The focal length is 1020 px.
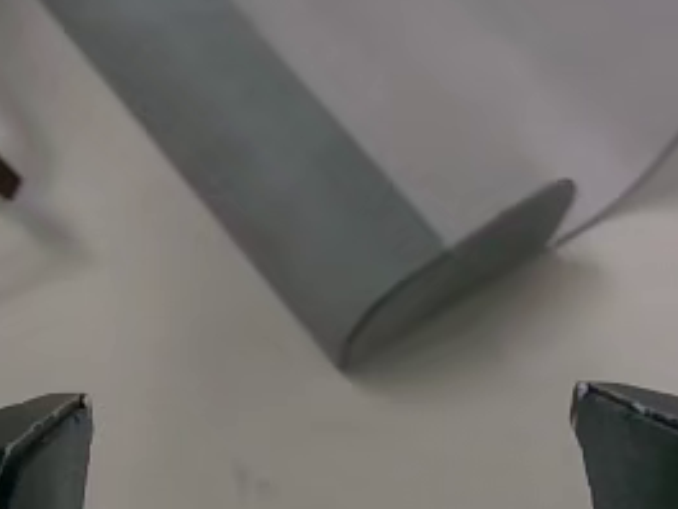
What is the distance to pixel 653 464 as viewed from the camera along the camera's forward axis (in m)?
0.089

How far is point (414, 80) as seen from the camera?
0.748 ft

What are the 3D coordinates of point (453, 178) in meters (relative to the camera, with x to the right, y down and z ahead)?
(0.023, -0.015, 0.214)

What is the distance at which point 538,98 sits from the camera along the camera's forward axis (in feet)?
0.750

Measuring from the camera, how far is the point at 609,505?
98 millimetres

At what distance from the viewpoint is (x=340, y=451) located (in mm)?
175

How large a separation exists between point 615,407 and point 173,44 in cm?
11.7

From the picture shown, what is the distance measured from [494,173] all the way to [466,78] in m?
0.026

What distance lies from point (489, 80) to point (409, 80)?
18 mm

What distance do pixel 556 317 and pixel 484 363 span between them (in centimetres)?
2.0

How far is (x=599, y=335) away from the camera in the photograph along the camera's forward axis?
0.203 metres

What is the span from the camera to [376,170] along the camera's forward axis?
0.176 m

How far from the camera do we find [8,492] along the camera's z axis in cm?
7.1

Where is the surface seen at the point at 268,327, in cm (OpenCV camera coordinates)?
(-1.3, 1.4, 18.6)

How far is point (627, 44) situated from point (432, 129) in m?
0.041

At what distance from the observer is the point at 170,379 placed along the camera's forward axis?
0.175 metres

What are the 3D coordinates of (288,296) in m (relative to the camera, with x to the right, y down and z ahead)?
(-0.009, 0.008, 0.182)

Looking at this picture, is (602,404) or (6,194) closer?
(602,404)
